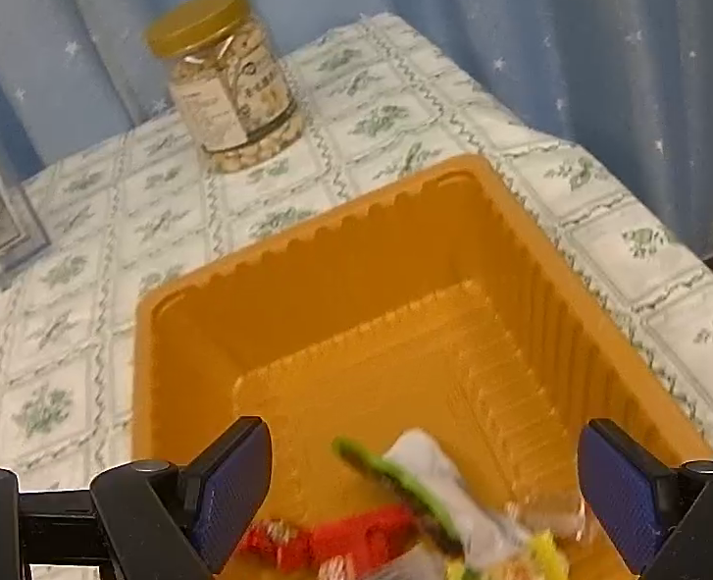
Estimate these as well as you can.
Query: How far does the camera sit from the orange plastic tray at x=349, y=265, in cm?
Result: Somewhere near 41.0 centimetres.
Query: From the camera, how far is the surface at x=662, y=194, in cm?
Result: That's 106.9 centimetres.
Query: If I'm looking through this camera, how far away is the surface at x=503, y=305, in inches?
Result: 15.1 inches.
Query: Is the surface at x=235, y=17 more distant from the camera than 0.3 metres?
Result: Yes
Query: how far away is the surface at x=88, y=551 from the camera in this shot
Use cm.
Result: Depth: 8.6 centimetres.
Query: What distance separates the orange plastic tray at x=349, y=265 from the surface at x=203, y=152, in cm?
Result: Close to 28.0 centimetres.
